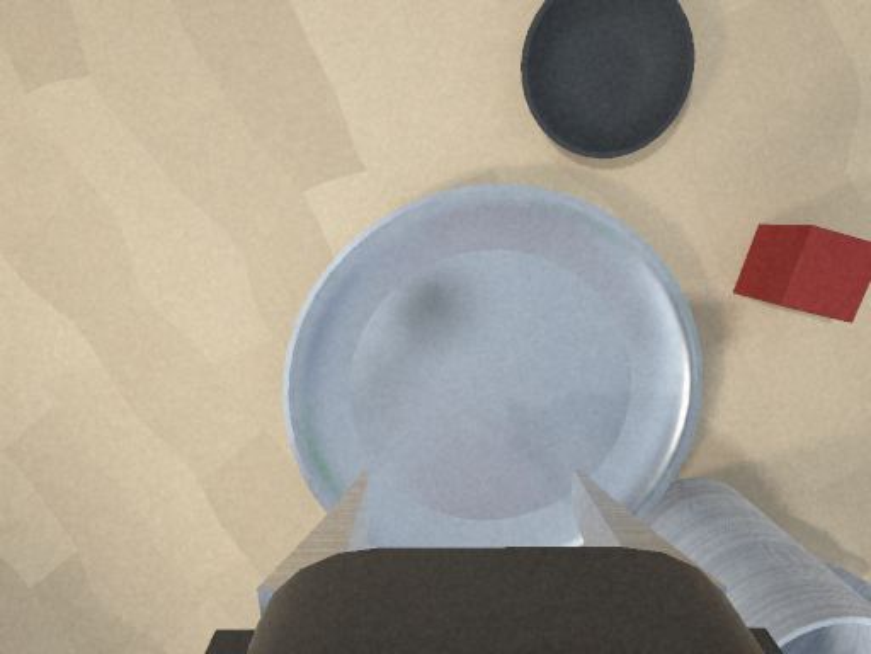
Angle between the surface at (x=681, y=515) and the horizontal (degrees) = 90
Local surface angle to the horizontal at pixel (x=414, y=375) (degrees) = 0
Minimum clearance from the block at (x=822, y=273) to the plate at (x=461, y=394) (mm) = 33
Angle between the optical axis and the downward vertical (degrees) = 12
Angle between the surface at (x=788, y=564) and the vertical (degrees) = 0
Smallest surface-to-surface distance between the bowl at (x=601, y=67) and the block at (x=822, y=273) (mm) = 82
